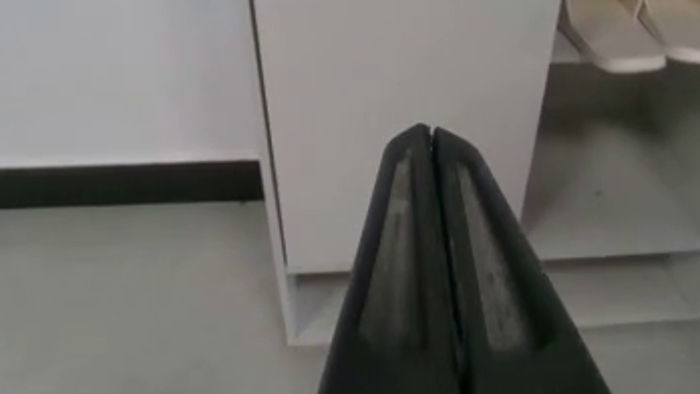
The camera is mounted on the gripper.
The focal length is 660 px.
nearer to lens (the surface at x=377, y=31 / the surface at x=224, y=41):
the surface at x=377, y=31
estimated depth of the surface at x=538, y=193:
872 mm
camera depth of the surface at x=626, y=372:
803 mm
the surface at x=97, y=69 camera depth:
879 mm
